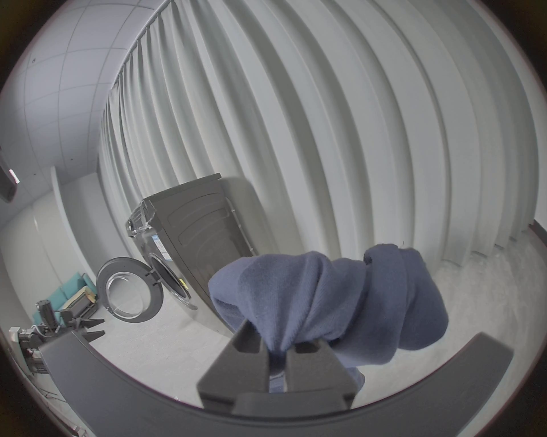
1. depth from camera for pixel (165, 312)
around 41.3 inches
2. How far are pixel (230, 146) and pixel (265, 189) from each other?
around 13.2 inches
3. How far is pixel (185, 259) to pixel (212, 173)?
around 23.1 inches
4. What distance separates pixel (229, 159) from the camera?
around 30.5 inches
